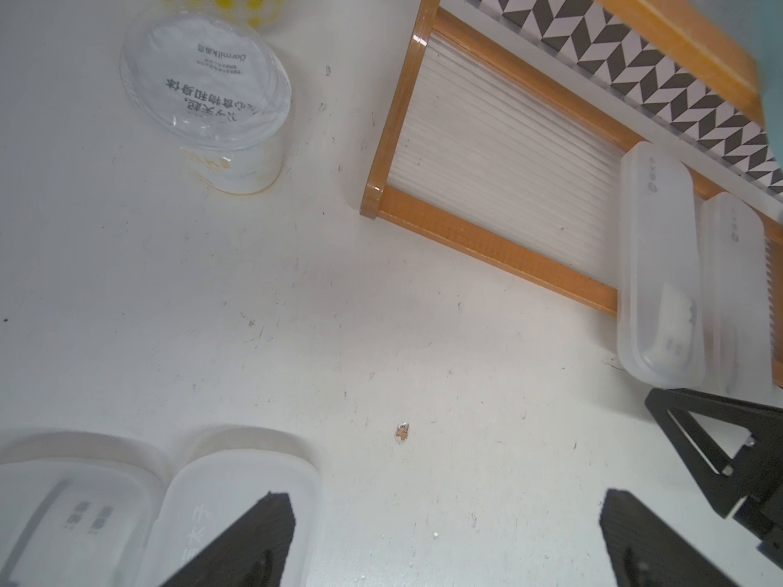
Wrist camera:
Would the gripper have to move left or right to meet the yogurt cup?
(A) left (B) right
(A) left
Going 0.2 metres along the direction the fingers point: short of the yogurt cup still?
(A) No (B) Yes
(A) No
